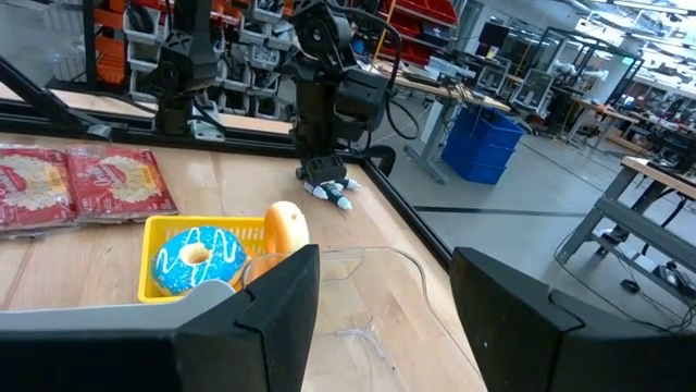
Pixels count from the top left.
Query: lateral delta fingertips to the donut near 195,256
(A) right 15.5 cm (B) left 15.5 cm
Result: B
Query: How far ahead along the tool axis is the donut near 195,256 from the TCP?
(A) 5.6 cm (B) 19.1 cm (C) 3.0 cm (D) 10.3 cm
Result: B
